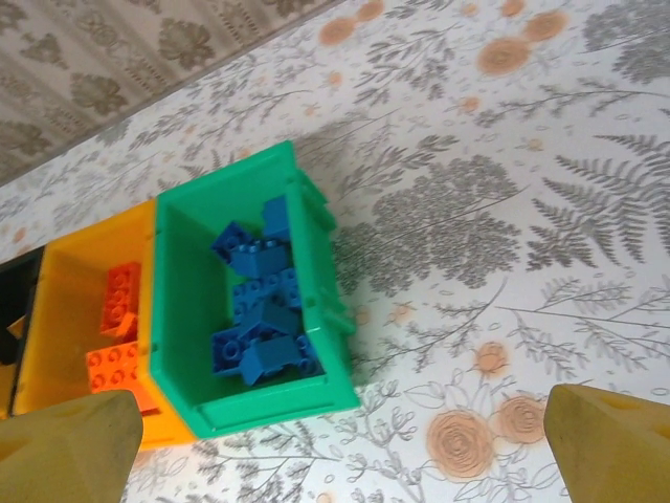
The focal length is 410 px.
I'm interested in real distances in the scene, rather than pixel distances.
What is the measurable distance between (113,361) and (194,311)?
7.0 cm

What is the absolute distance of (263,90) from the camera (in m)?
0.44

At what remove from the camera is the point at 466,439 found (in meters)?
0.25

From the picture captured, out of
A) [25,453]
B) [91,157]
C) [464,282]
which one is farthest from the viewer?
[91,157]

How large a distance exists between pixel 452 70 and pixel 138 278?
342mm

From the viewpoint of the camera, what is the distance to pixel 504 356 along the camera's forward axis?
0.849 ft

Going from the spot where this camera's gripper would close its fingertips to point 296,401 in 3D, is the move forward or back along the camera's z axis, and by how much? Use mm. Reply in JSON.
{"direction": "forward", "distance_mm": 165}

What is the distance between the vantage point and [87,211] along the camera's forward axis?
481 mm

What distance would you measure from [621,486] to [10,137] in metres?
0.73

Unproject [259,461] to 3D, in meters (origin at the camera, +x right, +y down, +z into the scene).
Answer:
(-0.057, 0.151, 0.293)

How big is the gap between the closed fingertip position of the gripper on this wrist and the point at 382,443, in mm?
197

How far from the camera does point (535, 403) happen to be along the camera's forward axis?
0.796 ft

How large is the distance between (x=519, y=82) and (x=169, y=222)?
0.30 m

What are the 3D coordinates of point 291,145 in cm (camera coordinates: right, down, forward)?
(-3.3, -7.5, 28.9)

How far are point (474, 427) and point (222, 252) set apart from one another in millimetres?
232

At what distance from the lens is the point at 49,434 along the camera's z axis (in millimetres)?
70

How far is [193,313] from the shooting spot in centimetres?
30.1

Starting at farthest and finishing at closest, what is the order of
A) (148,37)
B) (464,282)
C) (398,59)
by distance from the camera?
(148,37)
(398,59)
(464,282)

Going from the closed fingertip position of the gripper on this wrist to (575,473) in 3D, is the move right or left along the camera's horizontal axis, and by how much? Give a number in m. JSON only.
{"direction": "right", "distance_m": 0.048}

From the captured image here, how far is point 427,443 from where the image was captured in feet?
0.84

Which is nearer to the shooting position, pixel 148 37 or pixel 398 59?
pixel 398 59

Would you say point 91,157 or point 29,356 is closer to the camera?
point 29,356

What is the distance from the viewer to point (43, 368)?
1.010ft

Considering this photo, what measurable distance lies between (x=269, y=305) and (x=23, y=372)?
19.2cm

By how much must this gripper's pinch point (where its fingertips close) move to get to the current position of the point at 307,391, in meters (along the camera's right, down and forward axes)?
(-0.020, 0.052, 0.161)

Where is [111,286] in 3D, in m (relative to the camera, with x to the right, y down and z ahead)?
(-0.215, 0.034, 0.386)

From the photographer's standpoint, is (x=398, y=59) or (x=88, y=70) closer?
(x=398, y=59)
